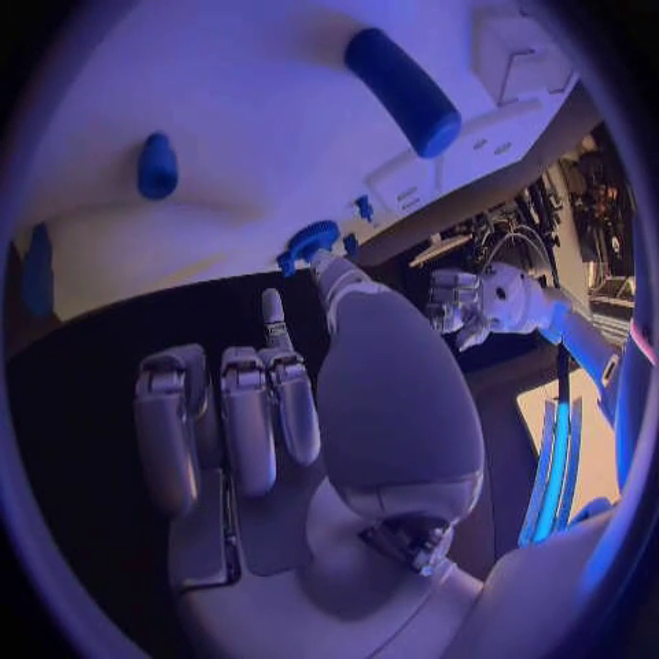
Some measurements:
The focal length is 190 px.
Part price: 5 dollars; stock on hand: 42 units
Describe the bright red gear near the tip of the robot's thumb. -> The gear near the tip of the robot's thumb is blue, not red.
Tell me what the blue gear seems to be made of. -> The blue gear seems to be made of plastic.
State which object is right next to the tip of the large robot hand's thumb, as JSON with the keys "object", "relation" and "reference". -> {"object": "blue gear", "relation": "next to", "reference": "tip of the robot hand's thumb"}
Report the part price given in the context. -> The part price is 5 dollars.
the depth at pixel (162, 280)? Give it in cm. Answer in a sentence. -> The scene depth at pixel (162, 280) is 11.8 cm.
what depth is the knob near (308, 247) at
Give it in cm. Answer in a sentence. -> The knob near (308, 247) is at a depth of 18.8 cm.
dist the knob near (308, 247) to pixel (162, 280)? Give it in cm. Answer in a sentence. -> The actual distance between the knob near (308, 247) and pixel (162, 280) is close to 14.2 cm.
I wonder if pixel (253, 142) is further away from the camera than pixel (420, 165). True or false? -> False
